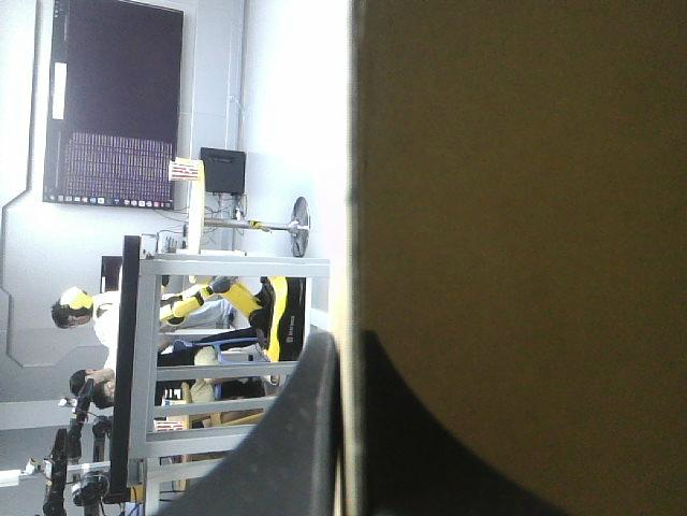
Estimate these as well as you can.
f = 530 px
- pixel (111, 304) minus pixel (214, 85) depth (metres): -2.11
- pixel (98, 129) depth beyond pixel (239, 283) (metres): 1.68
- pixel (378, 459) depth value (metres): 0.07
